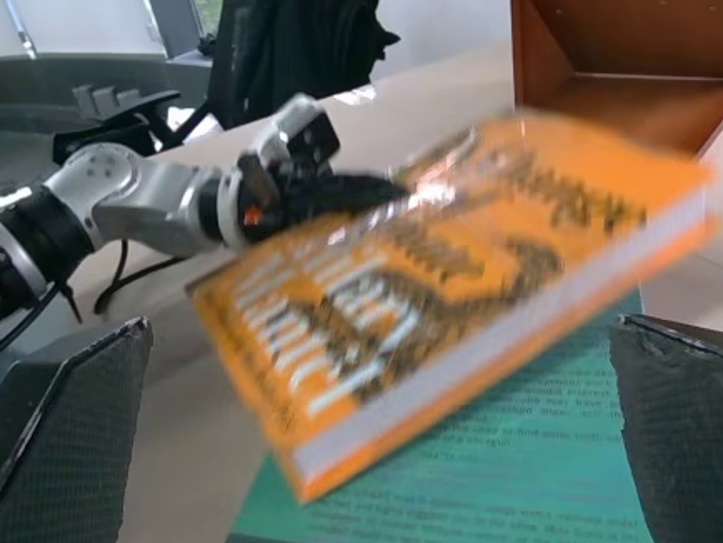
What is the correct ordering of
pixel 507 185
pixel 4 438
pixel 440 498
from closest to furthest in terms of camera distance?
pixel 4 438
pixel 440 498
pixel 507 185

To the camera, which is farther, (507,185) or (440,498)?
(507,185)

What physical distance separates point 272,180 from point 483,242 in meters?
0.139

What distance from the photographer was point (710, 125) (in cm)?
53.1

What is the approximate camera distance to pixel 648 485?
0.092 metres

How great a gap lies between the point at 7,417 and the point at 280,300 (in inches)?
11.30

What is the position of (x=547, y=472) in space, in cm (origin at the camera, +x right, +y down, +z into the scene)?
(7.5, 8.2, 27.2)

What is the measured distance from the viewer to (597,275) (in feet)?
1.009

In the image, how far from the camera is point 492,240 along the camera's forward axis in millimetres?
336

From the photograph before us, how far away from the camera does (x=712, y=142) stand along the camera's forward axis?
511 mm

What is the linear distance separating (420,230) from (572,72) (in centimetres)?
41.1

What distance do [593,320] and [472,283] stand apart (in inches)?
2.95

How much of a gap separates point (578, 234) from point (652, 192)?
0.144ft

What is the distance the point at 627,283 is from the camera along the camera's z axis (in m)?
0.316

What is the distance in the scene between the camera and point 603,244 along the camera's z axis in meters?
0.309

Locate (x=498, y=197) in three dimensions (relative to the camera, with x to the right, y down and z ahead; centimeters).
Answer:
(7.5, -4.1, 36.6)

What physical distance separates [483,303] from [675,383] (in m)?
0.221

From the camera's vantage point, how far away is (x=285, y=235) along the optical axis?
40.4cm

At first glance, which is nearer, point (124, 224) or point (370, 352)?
point (370, 352)

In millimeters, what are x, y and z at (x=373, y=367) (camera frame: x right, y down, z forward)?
(5, 42, 291)

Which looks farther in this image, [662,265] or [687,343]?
[662,265]

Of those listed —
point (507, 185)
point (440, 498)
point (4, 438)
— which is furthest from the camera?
point (507, 185)

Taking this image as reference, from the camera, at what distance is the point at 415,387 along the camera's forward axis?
0.283 meters
